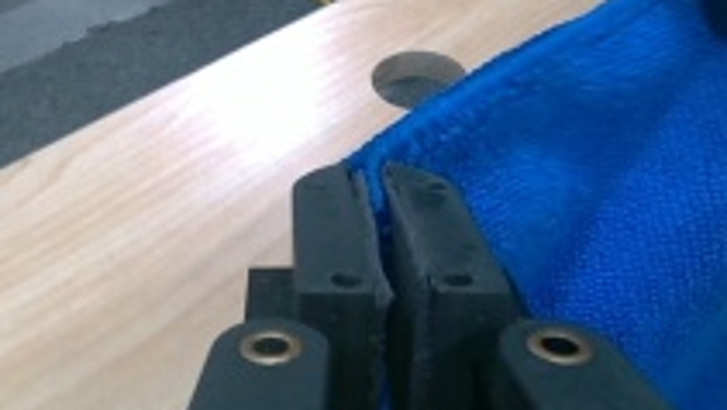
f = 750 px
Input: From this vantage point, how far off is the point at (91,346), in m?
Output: The camera is 0.271 metres from the point at (91,346).
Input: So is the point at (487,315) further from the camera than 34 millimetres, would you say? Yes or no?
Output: yes
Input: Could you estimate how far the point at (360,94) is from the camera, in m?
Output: Somewhere near 0.375 metres.
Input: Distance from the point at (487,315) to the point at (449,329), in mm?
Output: They're about 4 millimetres apart.
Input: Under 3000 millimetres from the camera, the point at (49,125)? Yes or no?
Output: yes
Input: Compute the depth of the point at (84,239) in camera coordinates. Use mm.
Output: Approximately 306 millimetres.
